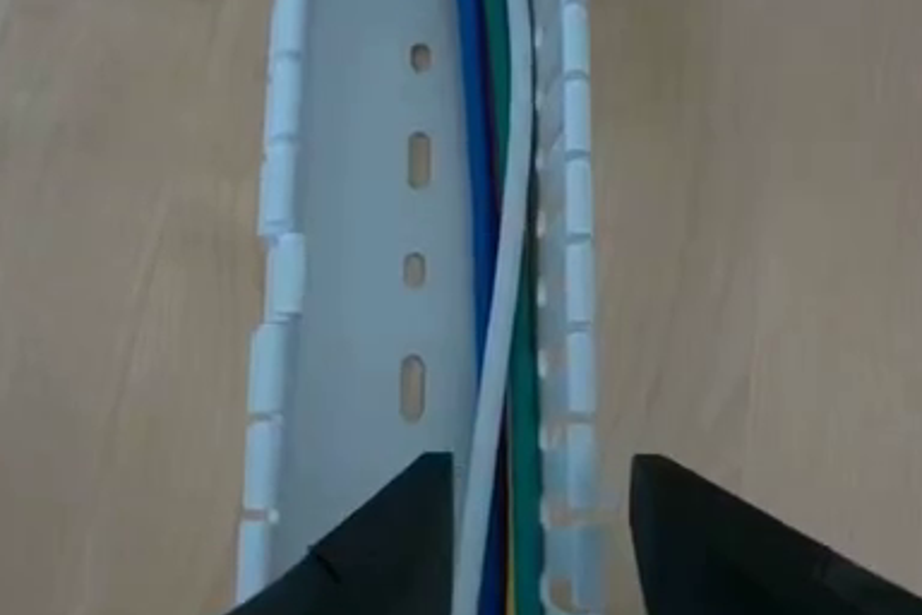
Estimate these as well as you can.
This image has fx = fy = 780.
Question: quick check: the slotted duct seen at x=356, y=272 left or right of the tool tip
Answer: left

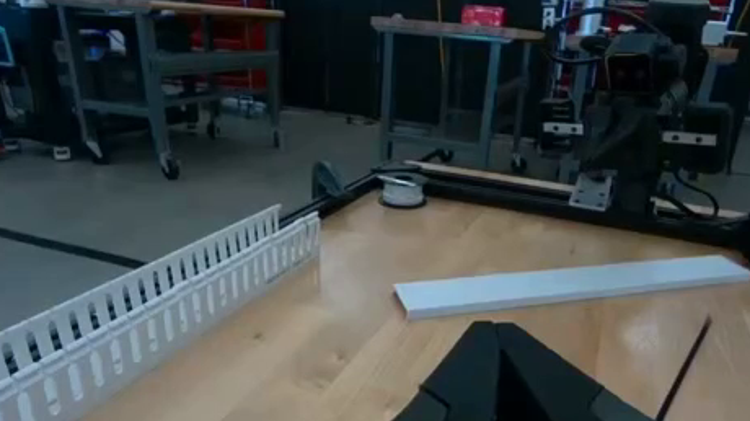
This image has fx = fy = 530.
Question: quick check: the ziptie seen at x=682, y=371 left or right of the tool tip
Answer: right

